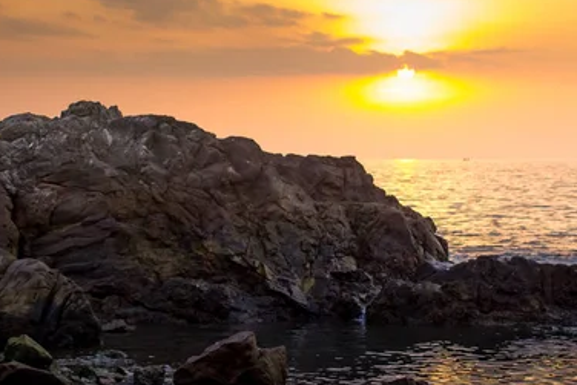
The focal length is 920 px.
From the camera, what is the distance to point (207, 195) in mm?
55139

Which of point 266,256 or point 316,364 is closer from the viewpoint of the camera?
point 316,364

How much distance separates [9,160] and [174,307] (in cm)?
1355

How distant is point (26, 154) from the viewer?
53341mm

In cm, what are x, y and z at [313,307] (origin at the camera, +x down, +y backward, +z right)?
(636, -5124, 140)

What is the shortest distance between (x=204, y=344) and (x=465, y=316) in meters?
15.0

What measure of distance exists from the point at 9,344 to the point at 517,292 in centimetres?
3022

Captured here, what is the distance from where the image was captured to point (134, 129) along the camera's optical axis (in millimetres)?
58609

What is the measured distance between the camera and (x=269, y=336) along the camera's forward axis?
1746 inches

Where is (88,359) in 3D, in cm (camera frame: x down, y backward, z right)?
(642, -3556, -770)

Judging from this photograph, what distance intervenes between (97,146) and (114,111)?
25.7 ft

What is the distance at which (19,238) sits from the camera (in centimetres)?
4800

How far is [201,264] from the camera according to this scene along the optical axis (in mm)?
51906

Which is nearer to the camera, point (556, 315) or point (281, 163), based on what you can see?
point (556, 315)

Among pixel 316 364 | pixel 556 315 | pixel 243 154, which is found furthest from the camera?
pixel 243 154

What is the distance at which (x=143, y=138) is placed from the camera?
188 ft

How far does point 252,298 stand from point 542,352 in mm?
16651

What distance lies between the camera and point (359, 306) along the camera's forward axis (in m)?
51.2

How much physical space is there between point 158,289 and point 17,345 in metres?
21.7

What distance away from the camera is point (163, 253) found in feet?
170

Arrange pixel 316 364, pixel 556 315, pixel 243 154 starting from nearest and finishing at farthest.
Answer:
pixel 316 364 < pixel 556 315 < pixel 243 154

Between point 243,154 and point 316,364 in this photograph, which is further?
point 243,154

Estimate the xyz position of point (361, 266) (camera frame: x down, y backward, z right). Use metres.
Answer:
(4.50, -56.51, 4.46)
